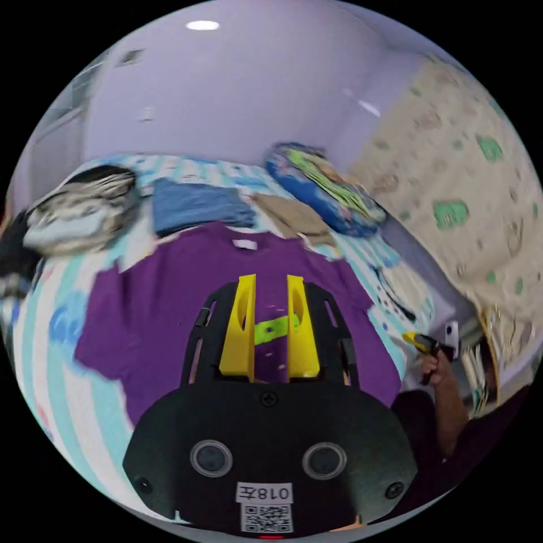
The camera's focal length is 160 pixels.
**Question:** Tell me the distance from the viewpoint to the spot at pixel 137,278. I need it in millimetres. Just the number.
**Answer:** 273

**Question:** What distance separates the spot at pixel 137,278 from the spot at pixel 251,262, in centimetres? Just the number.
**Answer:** 29.5

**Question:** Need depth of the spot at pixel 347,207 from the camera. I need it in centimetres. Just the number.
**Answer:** 81.3

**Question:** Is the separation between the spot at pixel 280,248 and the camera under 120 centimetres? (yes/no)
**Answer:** Yes

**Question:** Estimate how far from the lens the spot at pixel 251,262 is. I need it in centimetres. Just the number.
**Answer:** 44.2

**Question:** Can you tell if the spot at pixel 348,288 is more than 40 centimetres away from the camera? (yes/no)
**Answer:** Yes

